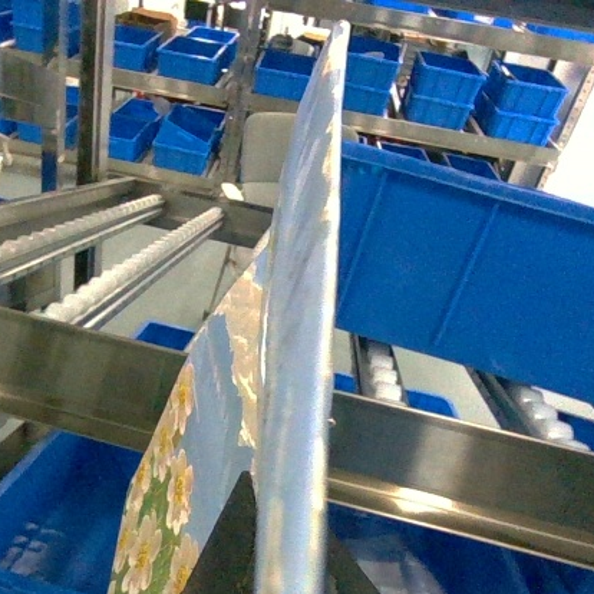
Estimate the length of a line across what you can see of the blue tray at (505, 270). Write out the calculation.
True span ≈ 17.9 cm
Edges: (479, 368), (527, 189)
Apparent span = √((527 - 479)² + (368 - 189)²) = 185 px
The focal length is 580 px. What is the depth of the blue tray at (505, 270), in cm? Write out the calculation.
Distance = focal length · true span / apparent span = 580 · 17.9 / 185 = 56.1 cm
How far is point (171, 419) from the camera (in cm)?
19.1
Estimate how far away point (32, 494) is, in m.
0.97
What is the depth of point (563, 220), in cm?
51.2
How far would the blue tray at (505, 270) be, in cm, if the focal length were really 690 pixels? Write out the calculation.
Distance = focal length · true span / apparent span = 690 · 17.9 / 185 = 66.8 cm
